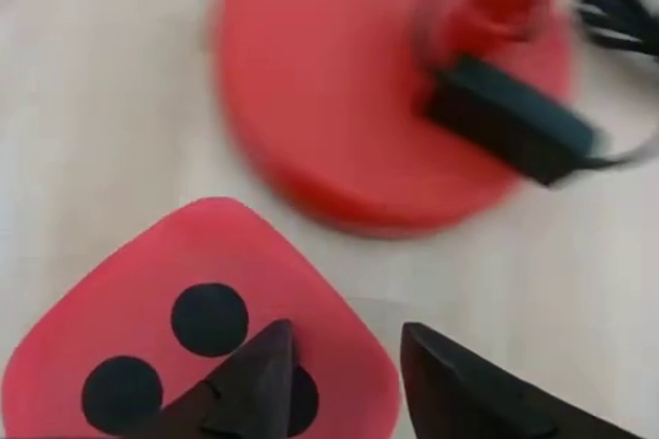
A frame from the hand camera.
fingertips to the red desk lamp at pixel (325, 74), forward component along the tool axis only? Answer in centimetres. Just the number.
5
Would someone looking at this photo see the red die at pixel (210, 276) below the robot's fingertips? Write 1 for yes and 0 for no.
0
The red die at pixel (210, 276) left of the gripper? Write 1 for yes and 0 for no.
1
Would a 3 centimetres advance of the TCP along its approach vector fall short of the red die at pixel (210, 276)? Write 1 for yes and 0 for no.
0
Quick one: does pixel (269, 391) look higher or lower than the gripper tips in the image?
lower
